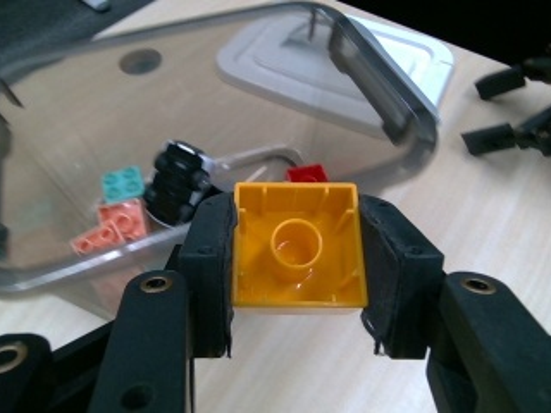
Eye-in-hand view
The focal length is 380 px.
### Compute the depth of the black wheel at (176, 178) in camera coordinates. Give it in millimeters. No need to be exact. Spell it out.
two hundred eighty-four millimetres

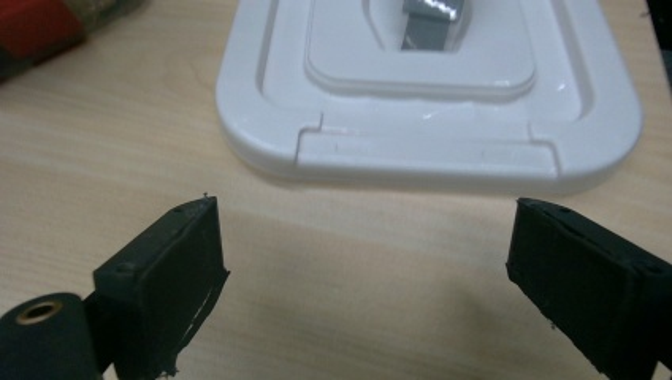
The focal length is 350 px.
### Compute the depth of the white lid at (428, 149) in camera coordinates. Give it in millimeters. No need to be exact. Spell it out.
one hundred twenty-five millimetres

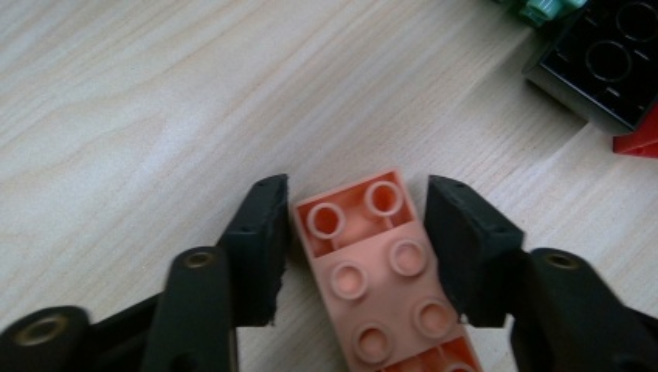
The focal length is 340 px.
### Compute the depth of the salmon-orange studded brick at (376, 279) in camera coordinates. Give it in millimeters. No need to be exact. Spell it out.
eighty-nine millimetres

